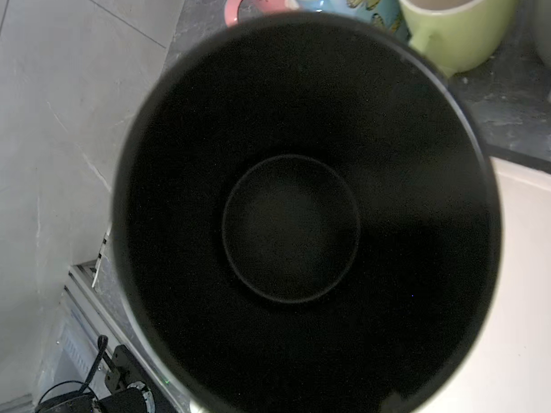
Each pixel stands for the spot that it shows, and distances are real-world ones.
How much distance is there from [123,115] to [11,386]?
1.793 ft

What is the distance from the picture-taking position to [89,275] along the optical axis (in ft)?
2.07

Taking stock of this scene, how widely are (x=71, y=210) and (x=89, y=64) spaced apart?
0.810ft

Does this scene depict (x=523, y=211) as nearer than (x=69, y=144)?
Yes

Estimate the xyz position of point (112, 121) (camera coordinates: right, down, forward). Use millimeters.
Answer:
(-296, -148, 602)

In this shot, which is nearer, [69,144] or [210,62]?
[210,62]

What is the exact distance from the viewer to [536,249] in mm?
219

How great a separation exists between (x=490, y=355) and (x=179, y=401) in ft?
1.29

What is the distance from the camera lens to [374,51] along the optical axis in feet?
0.23

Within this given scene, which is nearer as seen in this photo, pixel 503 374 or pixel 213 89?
pixel 213 89

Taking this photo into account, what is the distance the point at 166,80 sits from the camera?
0.211 ft

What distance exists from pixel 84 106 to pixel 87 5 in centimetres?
14.7

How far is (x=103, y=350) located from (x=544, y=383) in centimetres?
59.3

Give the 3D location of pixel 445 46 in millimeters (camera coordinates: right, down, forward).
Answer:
(127, -111, 214)

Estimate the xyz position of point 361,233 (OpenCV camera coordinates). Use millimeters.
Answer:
(38, 11, 129)

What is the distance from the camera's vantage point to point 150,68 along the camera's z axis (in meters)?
0.61

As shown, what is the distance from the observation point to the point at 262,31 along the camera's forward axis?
0.217ft

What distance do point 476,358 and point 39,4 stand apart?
0.68m

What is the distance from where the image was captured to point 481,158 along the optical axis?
2.57 inches

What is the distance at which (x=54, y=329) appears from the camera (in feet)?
2.13

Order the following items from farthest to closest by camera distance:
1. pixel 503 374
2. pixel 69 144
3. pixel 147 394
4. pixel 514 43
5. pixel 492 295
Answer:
pixel 69 144
pixel 147 394
pixel 514 43
pixel 503 374
pixel 492 295

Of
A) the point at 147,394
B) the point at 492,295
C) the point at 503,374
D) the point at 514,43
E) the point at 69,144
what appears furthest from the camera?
the point at 69,144

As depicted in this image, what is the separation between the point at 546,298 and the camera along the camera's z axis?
0.21 metres
